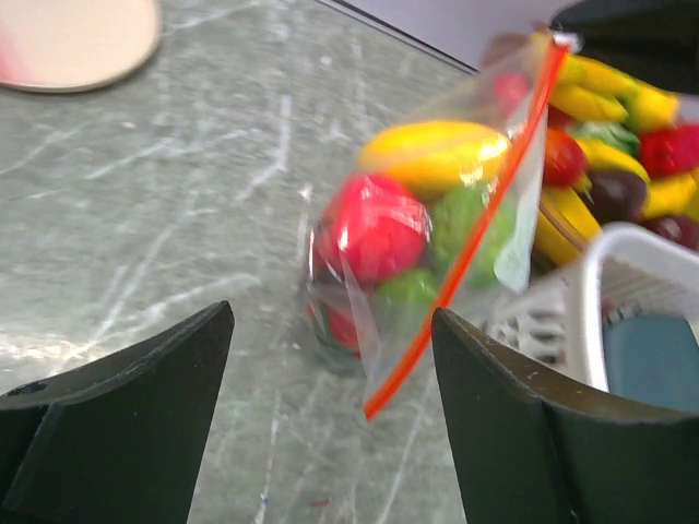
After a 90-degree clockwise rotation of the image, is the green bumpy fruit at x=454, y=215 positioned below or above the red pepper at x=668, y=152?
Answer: Above.
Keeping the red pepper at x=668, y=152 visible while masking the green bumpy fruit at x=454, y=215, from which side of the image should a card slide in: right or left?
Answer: Left.
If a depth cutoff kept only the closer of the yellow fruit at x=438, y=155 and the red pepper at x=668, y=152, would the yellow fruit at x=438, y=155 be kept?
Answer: Yes.
